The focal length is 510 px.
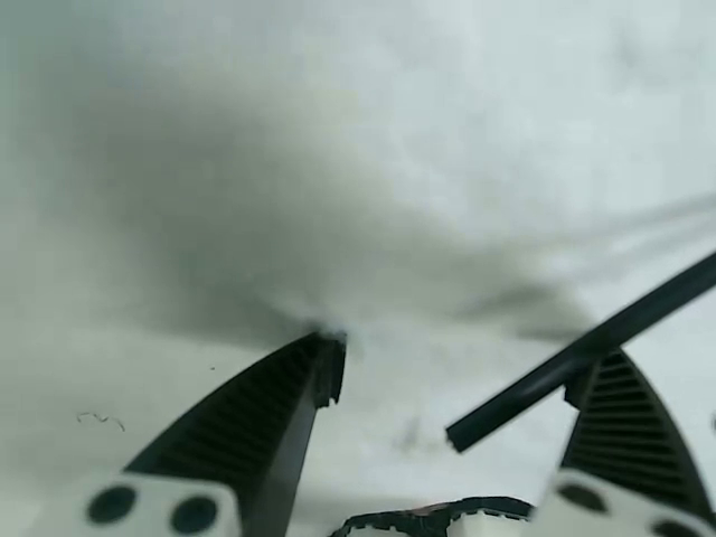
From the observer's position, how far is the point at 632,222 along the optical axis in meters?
0.13

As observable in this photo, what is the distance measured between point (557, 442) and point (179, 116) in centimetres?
19.8

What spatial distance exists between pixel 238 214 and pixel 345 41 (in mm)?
54

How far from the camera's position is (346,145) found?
0.12 meters

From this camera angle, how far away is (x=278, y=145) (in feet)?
0.39

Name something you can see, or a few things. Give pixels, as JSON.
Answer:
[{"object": "black cable", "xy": [581, 356]}]

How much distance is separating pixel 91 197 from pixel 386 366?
109 mm

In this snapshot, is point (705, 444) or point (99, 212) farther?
point (705, 444)

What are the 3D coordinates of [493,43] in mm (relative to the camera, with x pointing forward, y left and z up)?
(100, -28, 43)

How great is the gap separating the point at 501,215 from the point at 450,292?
3.2cm

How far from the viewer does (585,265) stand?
142 millimetres

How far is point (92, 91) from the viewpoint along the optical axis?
4.36 inches

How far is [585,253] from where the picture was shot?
0.14 metres

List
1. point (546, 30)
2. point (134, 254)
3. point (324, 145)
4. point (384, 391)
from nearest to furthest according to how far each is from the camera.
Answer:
point (546, 30)
point (324, 145)
point (134, 254)
point (384, 391)

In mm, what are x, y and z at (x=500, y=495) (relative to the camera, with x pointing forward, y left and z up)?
(263, -77, -121)

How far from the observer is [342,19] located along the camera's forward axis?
98 millimetres

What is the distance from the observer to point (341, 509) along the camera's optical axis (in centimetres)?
27.8

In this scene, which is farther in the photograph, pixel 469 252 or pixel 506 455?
pixel 506 455
